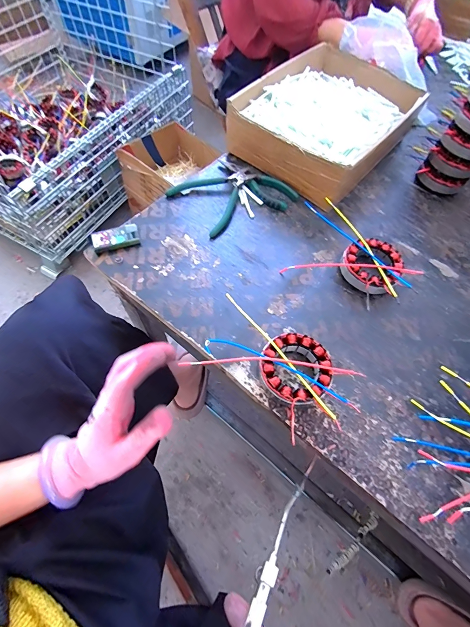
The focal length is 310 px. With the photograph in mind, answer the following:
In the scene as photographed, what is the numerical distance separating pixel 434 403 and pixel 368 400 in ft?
0.276

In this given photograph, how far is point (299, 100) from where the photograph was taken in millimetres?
558

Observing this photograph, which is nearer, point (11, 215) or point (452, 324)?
point (452, 324)

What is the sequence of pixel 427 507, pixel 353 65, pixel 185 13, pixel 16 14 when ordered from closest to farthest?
pixel 427 507 < pixel 353 65 < pixel 185 13 < pixel 16 14

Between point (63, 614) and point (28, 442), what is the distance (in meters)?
0.163

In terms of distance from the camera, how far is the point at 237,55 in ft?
2.893

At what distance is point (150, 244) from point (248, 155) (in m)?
0.250

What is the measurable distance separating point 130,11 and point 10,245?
0.956 meters

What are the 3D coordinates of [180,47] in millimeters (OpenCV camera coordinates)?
(-272, -1317, 1562)

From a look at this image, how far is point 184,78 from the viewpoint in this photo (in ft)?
3.719

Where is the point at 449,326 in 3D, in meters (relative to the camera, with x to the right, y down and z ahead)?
(0.304, 0.018, 0.447)

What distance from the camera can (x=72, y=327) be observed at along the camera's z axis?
39.7 cm

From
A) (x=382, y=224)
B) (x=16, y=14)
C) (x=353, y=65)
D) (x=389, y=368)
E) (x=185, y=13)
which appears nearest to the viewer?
(x=389, y=368)

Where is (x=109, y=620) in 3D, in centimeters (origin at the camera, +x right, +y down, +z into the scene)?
(-12.3, 30.1, 30.9)

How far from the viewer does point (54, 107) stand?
1.216m

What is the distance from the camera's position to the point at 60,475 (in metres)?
0.309

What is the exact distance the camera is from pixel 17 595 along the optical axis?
304mm

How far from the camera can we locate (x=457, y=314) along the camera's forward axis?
0.459m

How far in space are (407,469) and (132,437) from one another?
0.299 metres

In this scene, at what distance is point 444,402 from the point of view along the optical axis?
0.396 meters

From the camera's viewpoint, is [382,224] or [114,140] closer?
[382,224]

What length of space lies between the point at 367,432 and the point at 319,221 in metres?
0.333

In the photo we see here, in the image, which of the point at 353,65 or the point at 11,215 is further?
the point at 11,215
